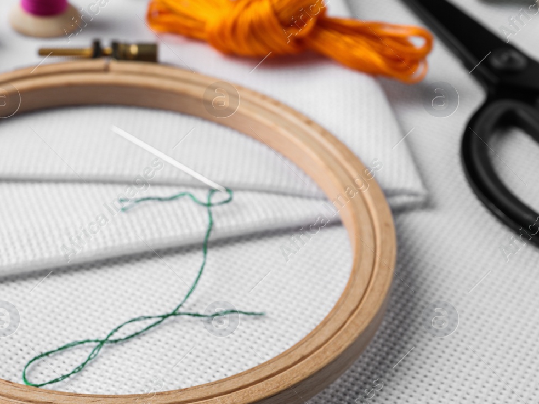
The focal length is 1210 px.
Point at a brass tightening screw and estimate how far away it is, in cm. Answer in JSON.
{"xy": [107, 51], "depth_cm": 43.0}
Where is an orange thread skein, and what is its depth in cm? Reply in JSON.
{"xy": [285, 26], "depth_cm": 42.4}
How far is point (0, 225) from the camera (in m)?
0.387
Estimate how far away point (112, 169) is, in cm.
40.3
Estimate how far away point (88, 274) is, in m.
0.382
